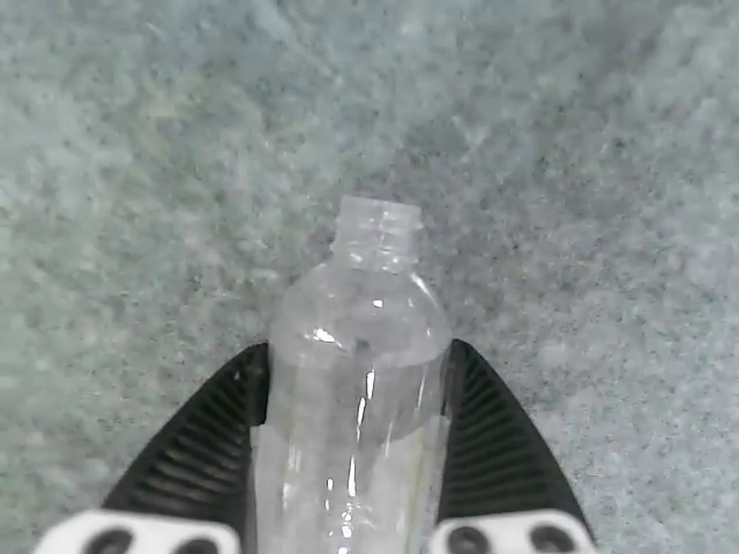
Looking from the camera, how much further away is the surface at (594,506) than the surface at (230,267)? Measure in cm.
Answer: 3.6
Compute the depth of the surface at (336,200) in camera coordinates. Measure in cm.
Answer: 13.3
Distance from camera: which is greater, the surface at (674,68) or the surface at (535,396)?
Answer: surface at (535,396)
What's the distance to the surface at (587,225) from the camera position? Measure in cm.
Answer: 14.3
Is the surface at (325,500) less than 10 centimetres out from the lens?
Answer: No
